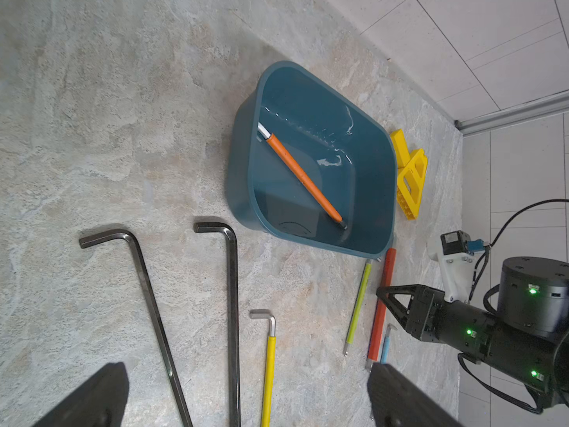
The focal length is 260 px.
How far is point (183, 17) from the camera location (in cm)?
25.4

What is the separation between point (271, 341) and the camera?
0.980 ft

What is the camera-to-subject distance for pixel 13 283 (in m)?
0.156

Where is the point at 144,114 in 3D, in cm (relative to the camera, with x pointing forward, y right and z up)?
(22.3, -12.6, 8.3)

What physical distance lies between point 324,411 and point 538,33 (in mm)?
657

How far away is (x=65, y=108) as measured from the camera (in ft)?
0.602

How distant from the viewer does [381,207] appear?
0.391 metres

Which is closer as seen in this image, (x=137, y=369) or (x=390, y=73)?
(x=137, y=369)

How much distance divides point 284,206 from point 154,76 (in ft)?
0.616

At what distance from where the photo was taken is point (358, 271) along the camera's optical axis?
1.395 feet

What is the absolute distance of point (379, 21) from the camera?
1.543ft

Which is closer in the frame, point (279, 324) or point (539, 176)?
point (279, 324)

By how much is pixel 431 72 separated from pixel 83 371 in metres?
0.717

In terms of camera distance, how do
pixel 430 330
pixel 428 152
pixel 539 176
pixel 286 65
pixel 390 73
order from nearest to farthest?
pixel 286 65 < pixel 430 330 < pixel 390 73 < pixel 428 152 < pixel 539 176

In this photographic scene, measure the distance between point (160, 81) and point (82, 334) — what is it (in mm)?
214

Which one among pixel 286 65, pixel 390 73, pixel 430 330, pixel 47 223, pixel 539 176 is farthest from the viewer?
pixel 539 176

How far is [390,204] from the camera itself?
38.2 cm

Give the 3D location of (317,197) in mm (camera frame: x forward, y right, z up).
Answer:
(355, 40, 18)

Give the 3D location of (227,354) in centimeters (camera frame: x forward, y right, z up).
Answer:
(26.5, -6.2, -13.9)

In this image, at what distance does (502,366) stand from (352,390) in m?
0.185

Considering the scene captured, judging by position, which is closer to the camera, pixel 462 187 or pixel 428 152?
pixel 428 152

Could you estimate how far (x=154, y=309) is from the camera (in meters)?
0.212

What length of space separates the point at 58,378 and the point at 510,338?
1.451ft
